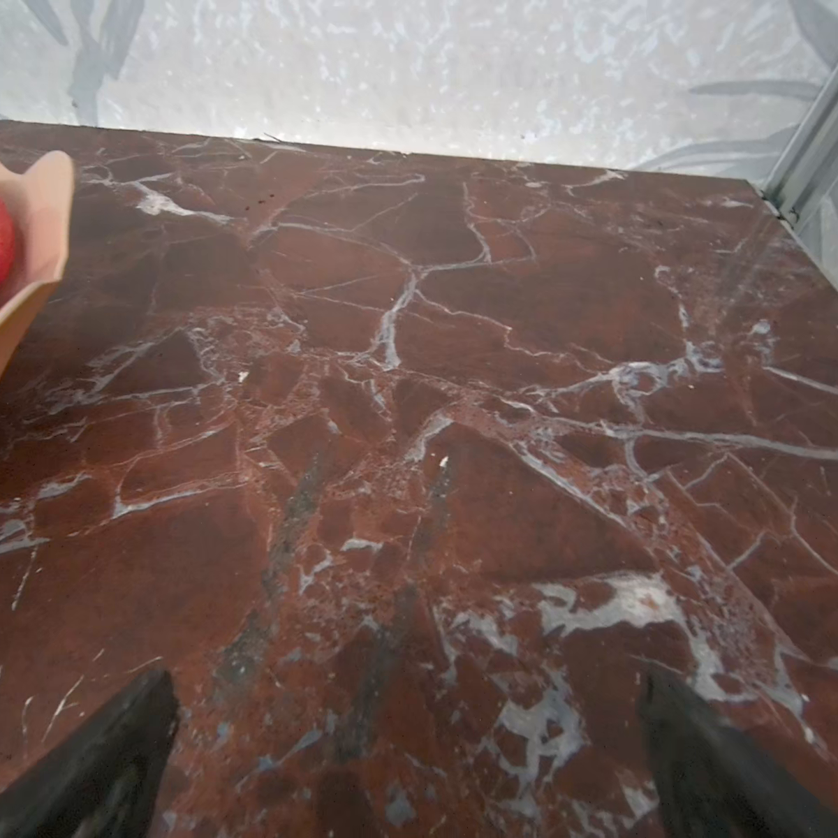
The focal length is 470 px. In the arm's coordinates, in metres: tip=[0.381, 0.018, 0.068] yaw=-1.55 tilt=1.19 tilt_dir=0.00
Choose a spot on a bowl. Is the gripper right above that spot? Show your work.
Bowl: pixel (37, 238)
Spot straight below the gripper: (396, 748)
Error right in the picture ≈ -0.161 m
Error up in the picture ≈ 0.164 m
Picture right, in the arm's axes = (cos(yaw), sin(yaw)) = (cos(-1.55), sin(-1.55)) = (0.021, -1.000)
Picture up, in the arm's axes = (-sin(yaw), cos(yaw)) = (1.000, 0.021)
Move = error right * picture right + error up * picture up = -0.161 * (0.021, -1.000) + 0.164 * (1.000, 0.021) = (0.161, 0.164) m
Target = tip + move = (0.381, 0.018) + (0.161, 0.164) = (0.542, 0.182) m
Distance to move = sqrt(0.161^2 + 0.164^2) = 0.230 m
Lined up (within 0.02 m)? 0.230 >= 0.02, so no
